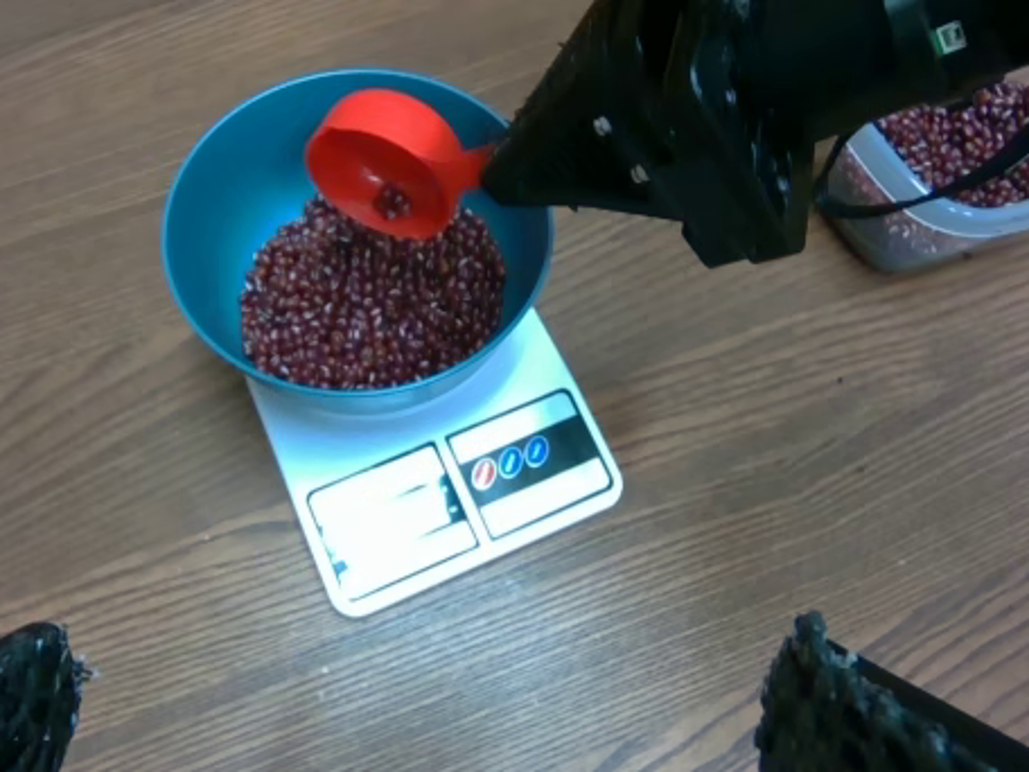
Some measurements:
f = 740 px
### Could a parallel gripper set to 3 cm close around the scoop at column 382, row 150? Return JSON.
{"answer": false}

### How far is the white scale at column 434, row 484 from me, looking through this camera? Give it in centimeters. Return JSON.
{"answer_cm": 35.5}

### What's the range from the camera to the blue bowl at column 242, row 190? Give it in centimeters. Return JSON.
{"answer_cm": 35.6}

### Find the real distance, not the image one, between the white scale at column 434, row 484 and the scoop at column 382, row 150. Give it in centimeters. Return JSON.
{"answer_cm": 15.6}

